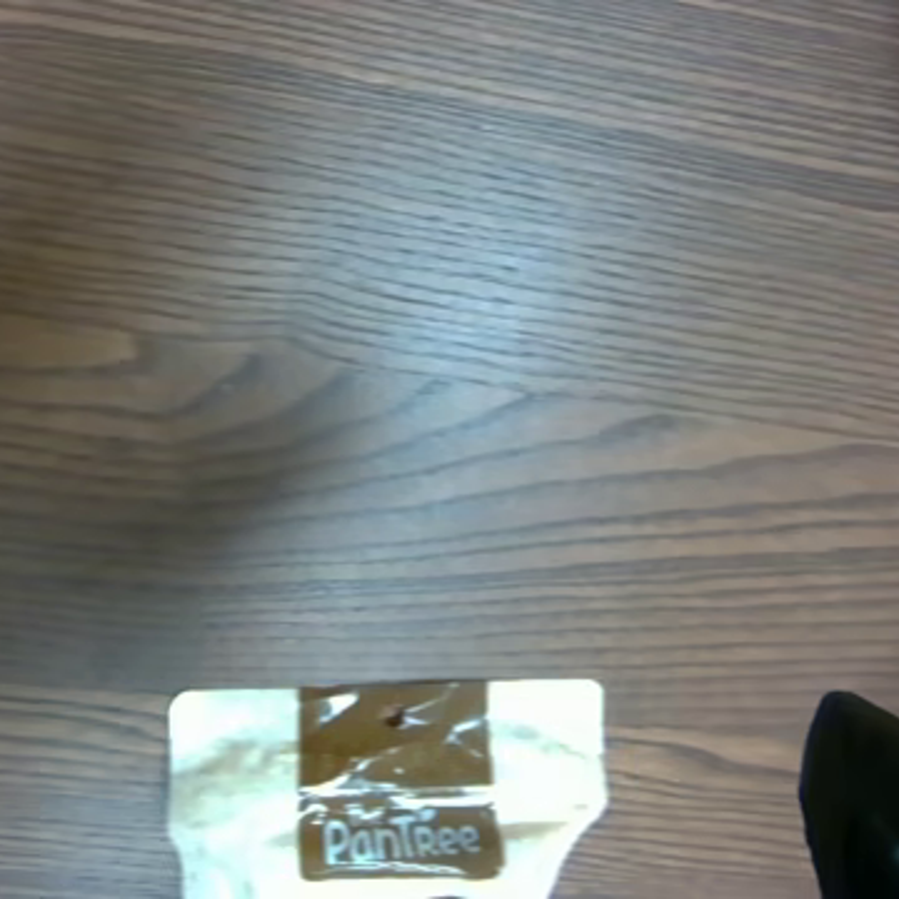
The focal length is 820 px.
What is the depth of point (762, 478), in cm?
29.5
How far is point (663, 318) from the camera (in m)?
0.280
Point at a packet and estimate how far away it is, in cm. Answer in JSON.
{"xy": [378, 790], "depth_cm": 28.1}
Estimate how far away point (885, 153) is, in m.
0.280
